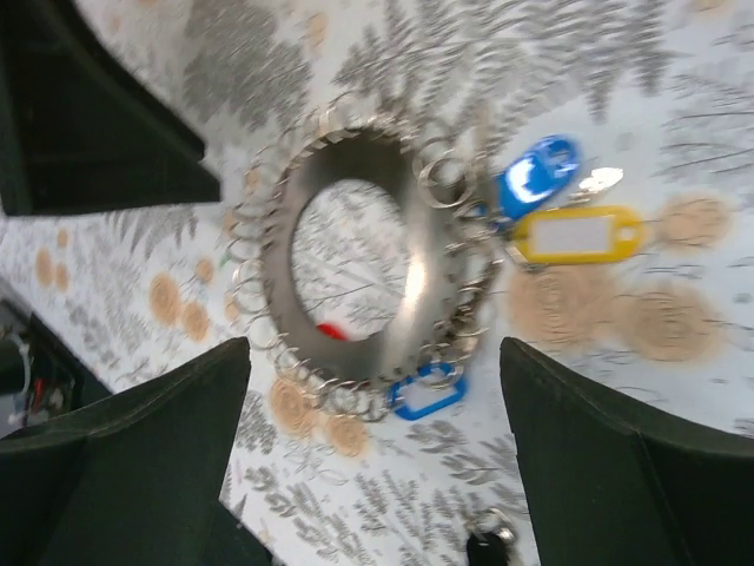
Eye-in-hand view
[request] If we moved the yellow tag at (593,235) instead of the camera, which way sideways would it need to go to be horizontally centred in the photo?
[reply] left
[request] Robot gripper fingers open to 2 in: is the yellow tag at (593,235) too wide to fit between them?
[reply] no
[request] Tell me the move, in the camera's own directions (left/right, up/down, forward/back), that brings the blue tag at (546,170) to where the yellow tag at (593,235) is.
[reply] 0.7 in right; 1.1 in down; 0.2 in back
